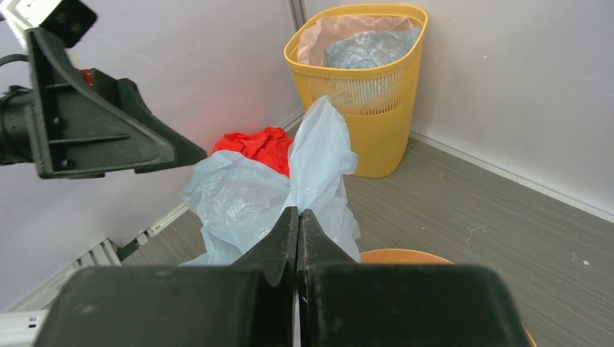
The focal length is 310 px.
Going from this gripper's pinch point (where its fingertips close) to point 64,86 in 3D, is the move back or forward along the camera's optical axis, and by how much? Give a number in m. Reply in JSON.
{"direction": "forward", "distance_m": 0.059}

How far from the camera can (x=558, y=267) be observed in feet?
1.73

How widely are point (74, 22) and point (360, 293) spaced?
0.34m

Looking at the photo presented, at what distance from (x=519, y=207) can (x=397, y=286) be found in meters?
0.72

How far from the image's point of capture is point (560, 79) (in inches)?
20.02

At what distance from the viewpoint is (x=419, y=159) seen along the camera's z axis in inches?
29.33

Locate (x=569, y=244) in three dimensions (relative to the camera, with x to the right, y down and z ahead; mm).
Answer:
(472, 120, 549)

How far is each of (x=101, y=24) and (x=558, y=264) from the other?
36.19 inches

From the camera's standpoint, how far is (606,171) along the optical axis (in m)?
0.54

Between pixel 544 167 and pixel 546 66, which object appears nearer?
pixel 546 66

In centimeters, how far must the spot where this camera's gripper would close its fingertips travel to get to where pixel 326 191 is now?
2.6

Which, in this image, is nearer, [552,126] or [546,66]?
[546,66]

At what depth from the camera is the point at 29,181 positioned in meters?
0.60

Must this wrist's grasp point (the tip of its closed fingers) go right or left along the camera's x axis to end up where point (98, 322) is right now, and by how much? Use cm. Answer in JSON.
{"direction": "left", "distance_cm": 1.7}

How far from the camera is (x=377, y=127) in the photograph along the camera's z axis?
0.61 meters

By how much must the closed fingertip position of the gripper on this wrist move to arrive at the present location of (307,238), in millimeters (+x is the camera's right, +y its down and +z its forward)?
(4, 2, -47)

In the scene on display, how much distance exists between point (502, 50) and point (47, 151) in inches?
25.79

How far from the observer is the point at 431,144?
2.522 feet

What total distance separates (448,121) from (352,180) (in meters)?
0.26

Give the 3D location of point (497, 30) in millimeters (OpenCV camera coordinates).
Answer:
(335, -254, 533)

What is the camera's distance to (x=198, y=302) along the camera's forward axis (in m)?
0.03

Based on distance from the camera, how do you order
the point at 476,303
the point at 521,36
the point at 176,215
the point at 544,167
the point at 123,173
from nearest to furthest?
the point at 476,303 → the point at 521,36 → the point at 544,167 → the point at 123,173 → the point at 176,215

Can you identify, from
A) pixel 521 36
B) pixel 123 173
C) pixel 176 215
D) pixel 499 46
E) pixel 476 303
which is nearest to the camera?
pixel 476 303

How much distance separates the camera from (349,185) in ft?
2.41

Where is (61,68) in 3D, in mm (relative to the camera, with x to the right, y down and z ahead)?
(-159, -72, 204)

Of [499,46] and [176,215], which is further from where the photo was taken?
[176,215]

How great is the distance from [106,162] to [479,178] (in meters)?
0.69
